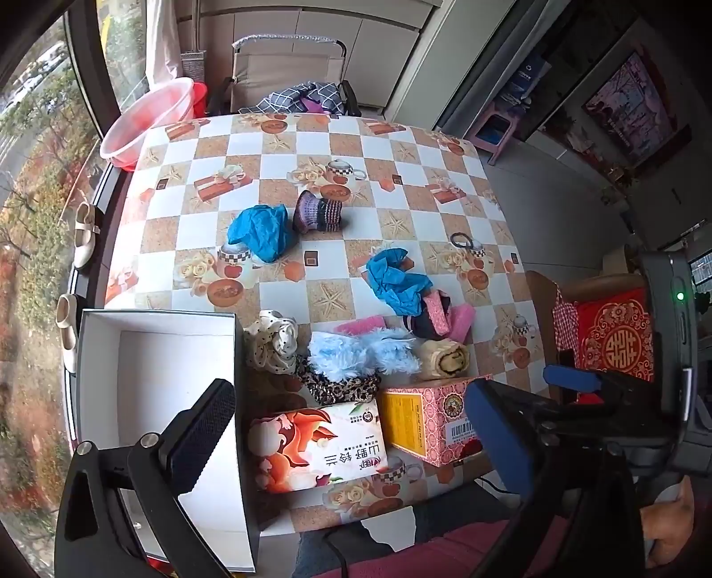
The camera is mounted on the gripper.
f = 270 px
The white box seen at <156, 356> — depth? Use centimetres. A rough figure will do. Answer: 30 centimetres
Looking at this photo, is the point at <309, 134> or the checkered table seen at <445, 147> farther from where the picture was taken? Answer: the checkered table seen at <445, 147>
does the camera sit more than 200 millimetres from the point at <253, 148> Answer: yes
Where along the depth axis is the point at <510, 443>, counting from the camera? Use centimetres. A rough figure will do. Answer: 7 centimetres
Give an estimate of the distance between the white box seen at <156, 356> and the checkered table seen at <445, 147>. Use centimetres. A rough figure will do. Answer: 71 centimetres
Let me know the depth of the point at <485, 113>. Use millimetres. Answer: 1109 millimetres
